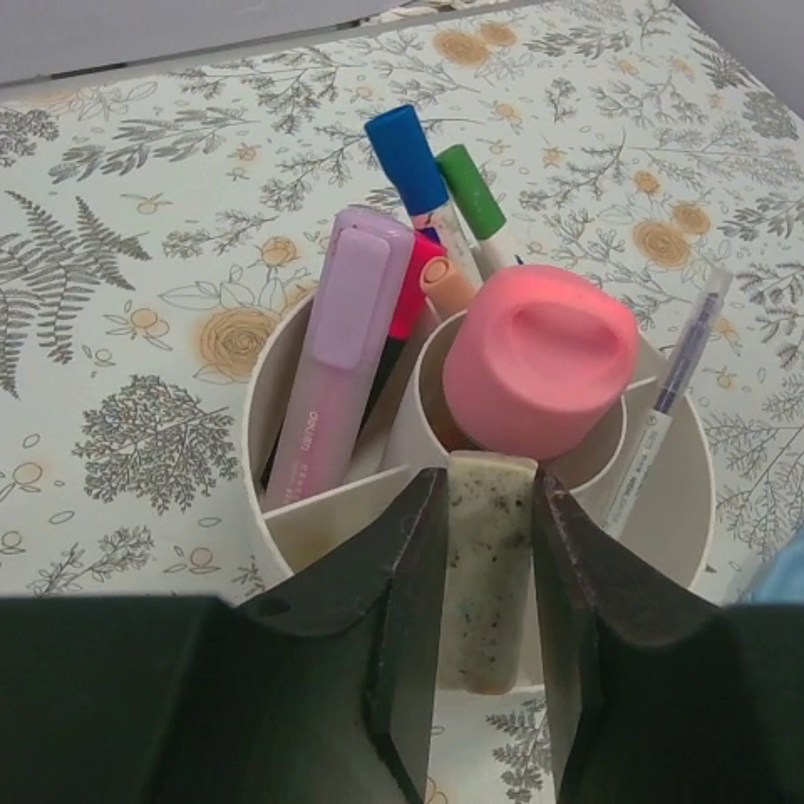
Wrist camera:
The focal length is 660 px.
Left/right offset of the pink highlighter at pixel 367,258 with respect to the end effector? Best guess: 3.1 centimetres left.
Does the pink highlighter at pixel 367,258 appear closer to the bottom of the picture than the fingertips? No.
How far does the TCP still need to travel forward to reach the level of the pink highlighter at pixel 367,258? It's 5.4 centimetres.
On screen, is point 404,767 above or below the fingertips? Point 404,767 appears below the fingertips in the picture.
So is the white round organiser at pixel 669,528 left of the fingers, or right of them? Right for the white round organiser at pixel 669,528.
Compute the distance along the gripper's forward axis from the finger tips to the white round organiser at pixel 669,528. Approx. 3.1 centimetres.
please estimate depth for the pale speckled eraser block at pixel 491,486 It's about 14.4 centimetres away.
